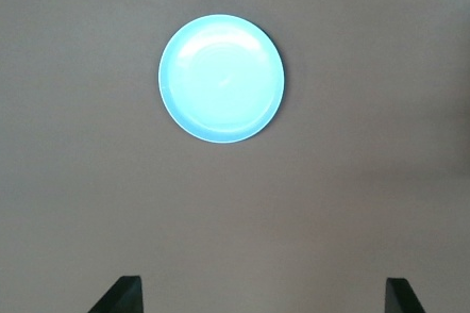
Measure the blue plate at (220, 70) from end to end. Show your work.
Real span: about 18.4 cm
Edge pixels: (221, 15), (221, 142)
Span in pixels = 142 - 15 = 127 px
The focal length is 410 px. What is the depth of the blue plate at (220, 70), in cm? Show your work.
Depth = focal length * real span / span in pixels = 410 * 18.4 / 127 = 59.4 cm
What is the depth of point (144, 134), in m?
0.64
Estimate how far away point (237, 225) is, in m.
0.66
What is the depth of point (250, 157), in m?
0.64
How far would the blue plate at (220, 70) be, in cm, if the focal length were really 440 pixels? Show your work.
Depth = focal length * real span / span in pixels = 440 * 18.4 / 127 = 63.7 cm
